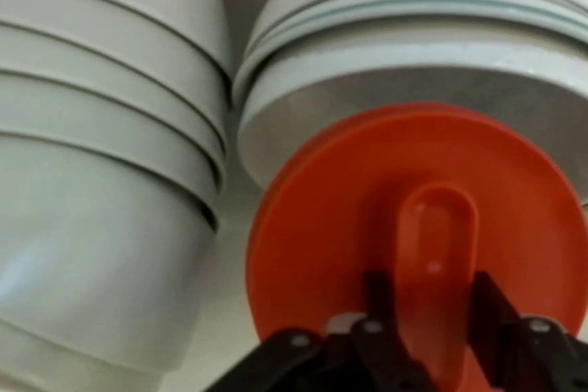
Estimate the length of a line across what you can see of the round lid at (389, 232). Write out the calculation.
Actual span ≈ 12.0 cm
Edge pixels: (270, 186), (585, 309)
Span in pixels = √((585 − 270)² + (309 − 186)²) = 338 px
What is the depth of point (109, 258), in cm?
16.9
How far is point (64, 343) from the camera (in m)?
0.154
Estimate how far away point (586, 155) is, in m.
0.225
